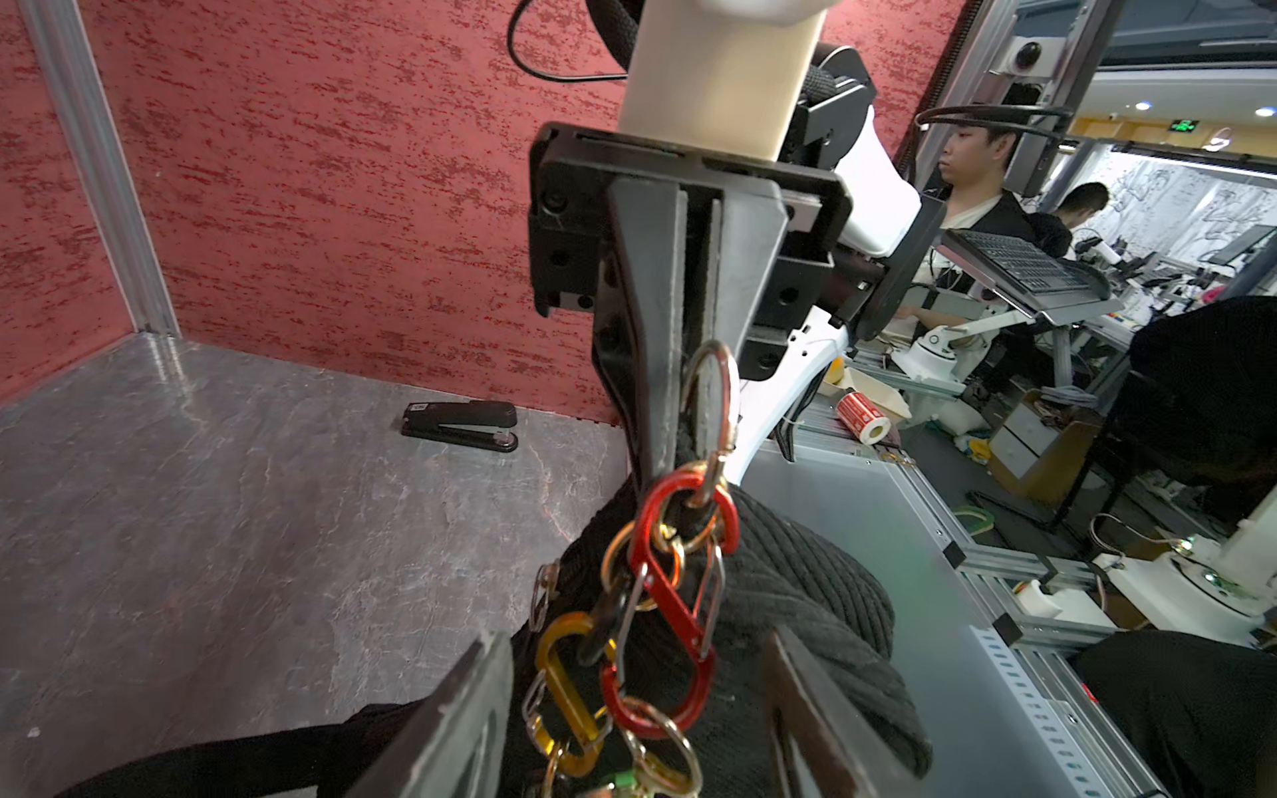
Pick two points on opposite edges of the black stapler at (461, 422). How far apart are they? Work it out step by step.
Actual size ≈ 14.3 cm
Opposite edges: (402, 418), (512, 427)
Size in pixels = sqrt((512 - 402)^2 + (427 - 418)^2) = 110 px
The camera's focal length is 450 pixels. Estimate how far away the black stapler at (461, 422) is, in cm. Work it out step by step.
Depth = focal length * actual size / size in pixels = 450 * 14.3 / 110 = 58.5 cm
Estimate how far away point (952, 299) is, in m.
0.71
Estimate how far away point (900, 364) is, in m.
1.22
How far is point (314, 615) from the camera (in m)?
0.41
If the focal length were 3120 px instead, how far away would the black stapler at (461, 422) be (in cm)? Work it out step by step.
Depth = focal length * actual size / size in pixels = 3120 * 14.3 / 110 = 405.6 cm
